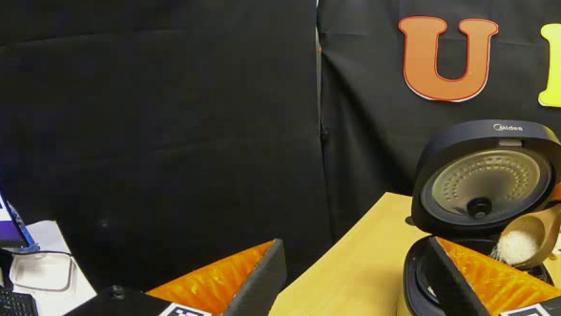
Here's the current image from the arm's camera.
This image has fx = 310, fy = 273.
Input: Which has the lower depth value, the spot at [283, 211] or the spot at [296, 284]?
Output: The spot at [296, 284] is closer to the camera.
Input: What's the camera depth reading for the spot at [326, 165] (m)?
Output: The depth is 1.130 m.
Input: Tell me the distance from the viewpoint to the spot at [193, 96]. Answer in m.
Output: Somewhere near 0.776 m.
